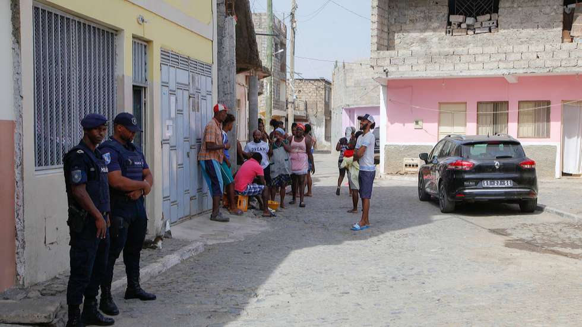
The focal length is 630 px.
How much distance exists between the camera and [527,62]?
65.9ft

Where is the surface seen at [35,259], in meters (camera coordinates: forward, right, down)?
(6.29, -2.53, 0.95)

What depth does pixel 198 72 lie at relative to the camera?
455 inches

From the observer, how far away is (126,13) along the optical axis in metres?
8.50

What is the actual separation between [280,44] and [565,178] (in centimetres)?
2956

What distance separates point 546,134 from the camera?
21.0 m

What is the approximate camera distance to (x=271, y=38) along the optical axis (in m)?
25.7

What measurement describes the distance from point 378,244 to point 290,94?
2904cm

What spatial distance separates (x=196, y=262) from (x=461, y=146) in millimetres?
6592

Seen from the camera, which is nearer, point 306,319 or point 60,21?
point 306,319

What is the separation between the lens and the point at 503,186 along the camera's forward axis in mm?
12180

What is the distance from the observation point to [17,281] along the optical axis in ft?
19.6

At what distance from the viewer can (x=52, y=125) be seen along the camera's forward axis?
22.1 feet

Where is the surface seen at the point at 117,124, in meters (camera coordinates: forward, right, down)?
(5.68, -1.56, -0.35)

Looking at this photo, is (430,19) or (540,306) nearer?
(540,306)

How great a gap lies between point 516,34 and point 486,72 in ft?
9.06

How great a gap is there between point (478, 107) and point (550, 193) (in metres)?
6.22

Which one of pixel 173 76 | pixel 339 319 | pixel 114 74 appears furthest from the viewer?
pixel 173 76

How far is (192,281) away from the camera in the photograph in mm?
7070

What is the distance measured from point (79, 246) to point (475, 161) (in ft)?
29.5

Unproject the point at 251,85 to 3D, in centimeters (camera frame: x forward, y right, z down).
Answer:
(1830, -114, -226)

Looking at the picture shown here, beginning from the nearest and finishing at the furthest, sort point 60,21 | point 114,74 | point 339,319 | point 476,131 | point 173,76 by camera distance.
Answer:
point 339,319
point 60,21
point 114,74
point 173,76
point 476,131

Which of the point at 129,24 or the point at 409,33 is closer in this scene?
the point at 129,24
